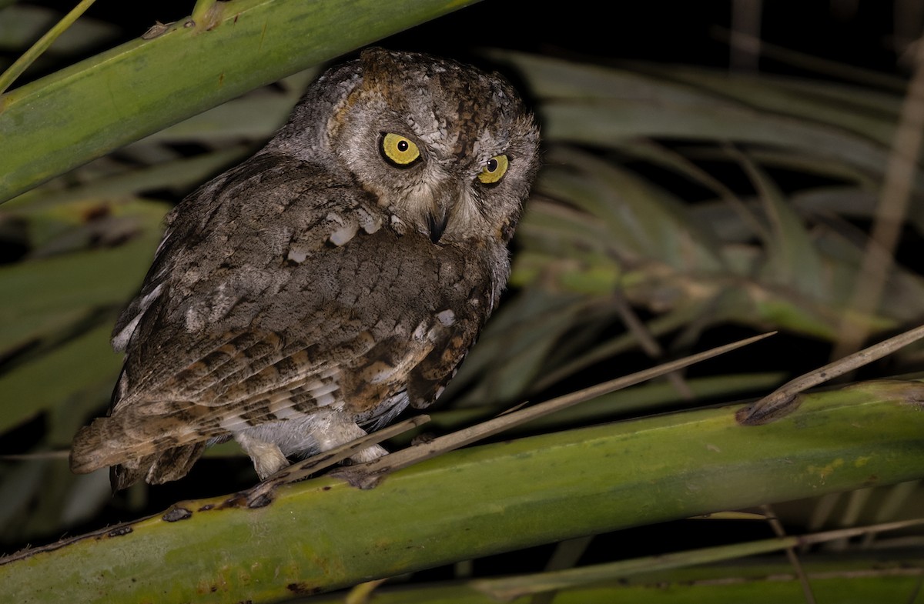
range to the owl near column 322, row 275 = 37 cm
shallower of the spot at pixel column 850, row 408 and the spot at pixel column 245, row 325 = The spot at pixel column 850, row 408
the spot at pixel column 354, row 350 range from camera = 37 cm
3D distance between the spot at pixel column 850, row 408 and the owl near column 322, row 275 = 16 cm
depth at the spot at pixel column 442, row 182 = 41 cm
